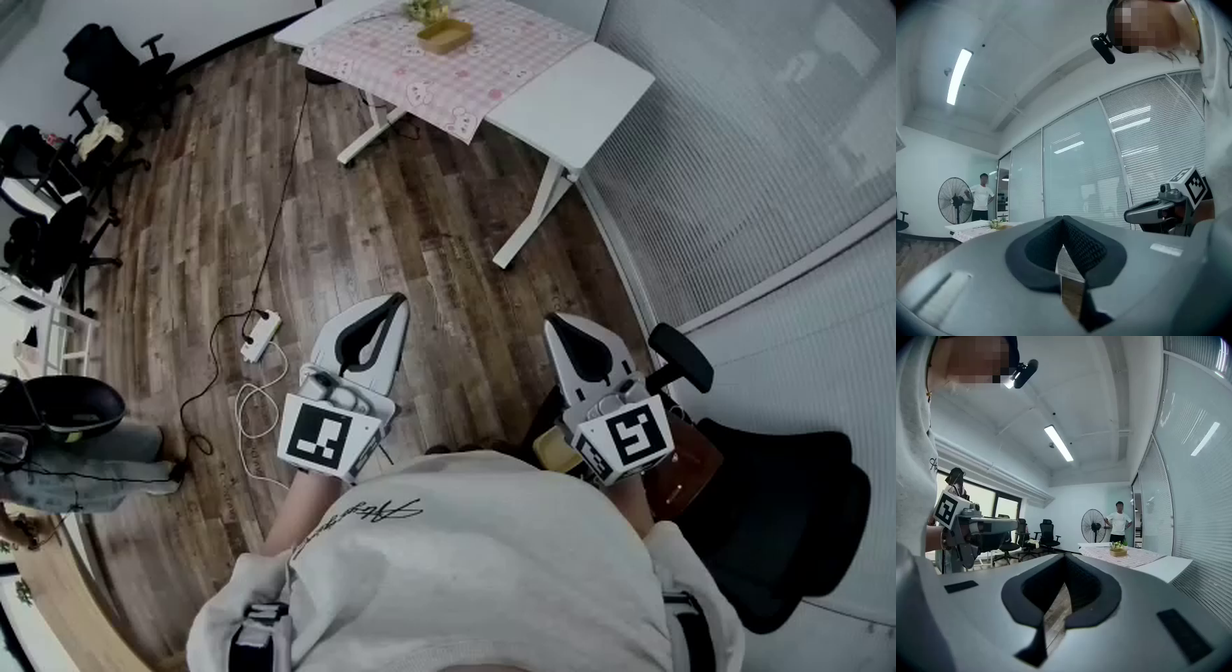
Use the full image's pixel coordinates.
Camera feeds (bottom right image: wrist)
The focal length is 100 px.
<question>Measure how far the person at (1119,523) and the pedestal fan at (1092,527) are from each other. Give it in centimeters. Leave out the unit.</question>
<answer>86</answer>
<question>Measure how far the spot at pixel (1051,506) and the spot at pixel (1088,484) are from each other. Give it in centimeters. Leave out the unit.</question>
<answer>166</answer>
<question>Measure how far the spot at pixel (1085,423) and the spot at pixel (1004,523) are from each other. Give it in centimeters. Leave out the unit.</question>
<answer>288</answer>
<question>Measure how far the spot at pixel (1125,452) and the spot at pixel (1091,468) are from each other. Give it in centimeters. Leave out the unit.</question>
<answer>134</answer>
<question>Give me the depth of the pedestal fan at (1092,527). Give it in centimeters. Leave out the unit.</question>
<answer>215</answer>
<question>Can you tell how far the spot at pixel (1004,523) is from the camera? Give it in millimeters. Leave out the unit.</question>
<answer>259</answer>
